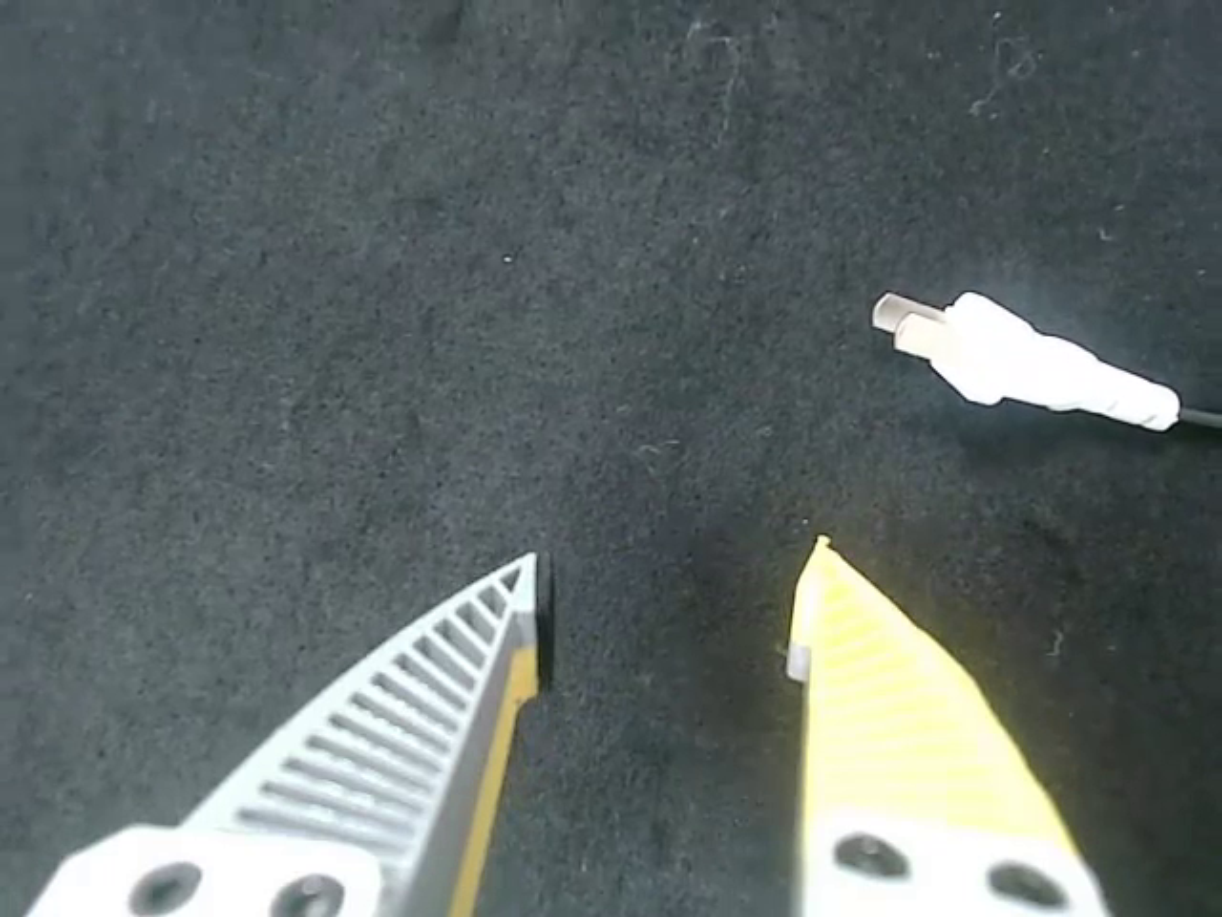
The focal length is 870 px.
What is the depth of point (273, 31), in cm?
17.4
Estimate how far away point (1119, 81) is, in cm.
16.4
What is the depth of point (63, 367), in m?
0.169
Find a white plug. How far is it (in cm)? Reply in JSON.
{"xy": [978, 344], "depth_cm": 14.9}
